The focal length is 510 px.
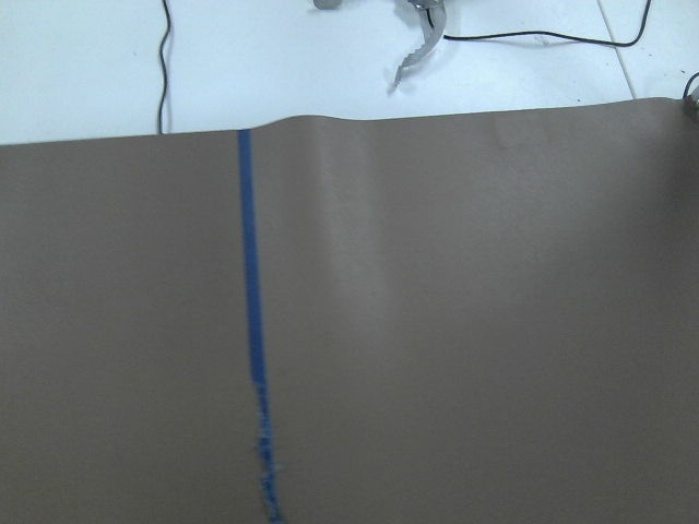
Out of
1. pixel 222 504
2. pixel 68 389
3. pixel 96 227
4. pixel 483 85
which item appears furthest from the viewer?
pixel 483 85

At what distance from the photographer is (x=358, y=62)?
563 millimetres

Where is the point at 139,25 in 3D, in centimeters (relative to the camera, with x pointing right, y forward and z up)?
(-23.8, 57.2, 27.0)

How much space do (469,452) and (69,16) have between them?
24.23 inches

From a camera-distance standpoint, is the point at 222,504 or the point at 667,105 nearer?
the point at 222,504

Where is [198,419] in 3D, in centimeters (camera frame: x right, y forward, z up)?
(-9.7, 32.4, -9.9)

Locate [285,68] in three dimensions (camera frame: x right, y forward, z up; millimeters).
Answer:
(-71, 558, 216)

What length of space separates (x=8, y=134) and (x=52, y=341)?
0.963ft

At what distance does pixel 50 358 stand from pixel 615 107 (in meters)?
0.466

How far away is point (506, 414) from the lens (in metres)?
0.328

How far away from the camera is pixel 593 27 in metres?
0.590

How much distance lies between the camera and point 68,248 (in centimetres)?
36.5

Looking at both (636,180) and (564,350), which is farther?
(636,180)

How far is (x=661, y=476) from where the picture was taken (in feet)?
1.034

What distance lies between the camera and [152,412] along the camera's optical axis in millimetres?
325

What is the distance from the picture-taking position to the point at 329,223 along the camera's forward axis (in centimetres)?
37.5

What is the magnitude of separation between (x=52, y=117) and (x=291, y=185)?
1.023ft

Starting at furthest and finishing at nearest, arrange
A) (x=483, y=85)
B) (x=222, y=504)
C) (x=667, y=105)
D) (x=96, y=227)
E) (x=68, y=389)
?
(x=483, y=85) > (x=667, y=105) > (x=96, y=227) > (x=68, y=389) > (x=222, y=504)

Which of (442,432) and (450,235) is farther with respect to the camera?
(450,235)

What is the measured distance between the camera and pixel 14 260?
1.183 ft

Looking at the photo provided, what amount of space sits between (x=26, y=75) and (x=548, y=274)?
0.563 meters

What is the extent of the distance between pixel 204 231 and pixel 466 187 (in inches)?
7.85

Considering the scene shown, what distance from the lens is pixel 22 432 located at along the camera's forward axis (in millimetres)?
317
